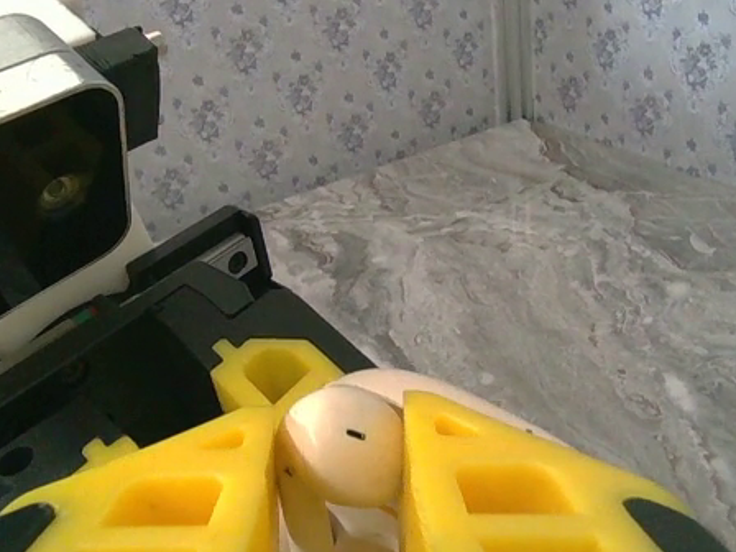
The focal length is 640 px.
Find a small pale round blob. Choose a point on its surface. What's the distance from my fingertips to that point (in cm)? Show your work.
Where the fingertips would meet: at (338, 434), depth ≈ 9.3 cm
Small pale round blob: at (340, 432), depth ≈ 8.1 cm
Forward = object depth − fingertip depth = 8.1 − 9.3 = -1.2 cm
Right of the fingertips ≈ 0.0 cm
Down from the fingertips ≈ -0.5 cm
Total distance = √(forward² + right² + down²) = √((-1.2)² + 0.0² + (-0.5)²) = 1.3 cm
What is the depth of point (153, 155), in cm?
70.2
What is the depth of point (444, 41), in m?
0.814
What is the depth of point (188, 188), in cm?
73.1
